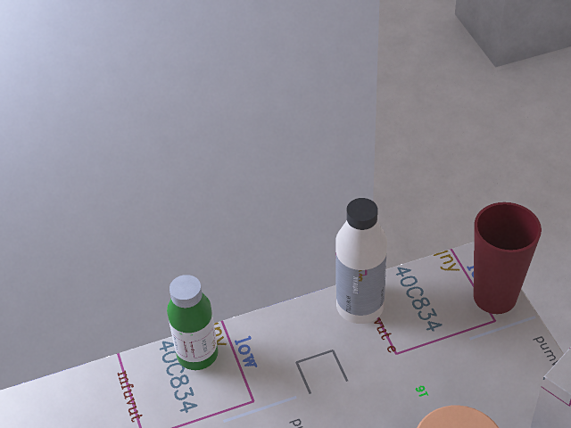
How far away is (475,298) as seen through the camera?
43.25 inches

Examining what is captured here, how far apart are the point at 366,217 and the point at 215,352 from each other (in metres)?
0.217

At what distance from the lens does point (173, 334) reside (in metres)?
1.032

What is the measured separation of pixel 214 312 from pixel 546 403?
86.4cm

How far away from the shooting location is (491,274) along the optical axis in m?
1.041

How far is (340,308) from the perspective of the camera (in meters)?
1.093

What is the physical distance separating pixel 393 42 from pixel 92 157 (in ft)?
4.090

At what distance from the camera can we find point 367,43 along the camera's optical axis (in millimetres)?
1366

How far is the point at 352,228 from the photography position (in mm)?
1004

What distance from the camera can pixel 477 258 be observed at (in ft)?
3.423

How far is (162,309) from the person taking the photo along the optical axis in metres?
1.617

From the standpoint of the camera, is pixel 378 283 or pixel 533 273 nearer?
pixel 378 283

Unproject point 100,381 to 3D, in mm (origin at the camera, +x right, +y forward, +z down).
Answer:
(-189, 1061, 170)

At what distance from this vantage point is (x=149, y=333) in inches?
64.91

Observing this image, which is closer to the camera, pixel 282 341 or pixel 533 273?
pixel 282 341

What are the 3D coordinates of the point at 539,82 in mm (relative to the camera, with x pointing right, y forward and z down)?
(570, 2322, -295)

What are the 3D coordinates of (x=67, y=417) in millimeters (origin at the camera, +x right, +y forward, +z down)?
(-216, 1034, 202)

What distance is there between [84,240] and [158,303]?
0.204 m

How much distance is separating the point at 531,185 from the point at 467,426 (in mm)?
1292

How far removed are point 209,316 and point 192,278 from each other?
4.4 centimetres
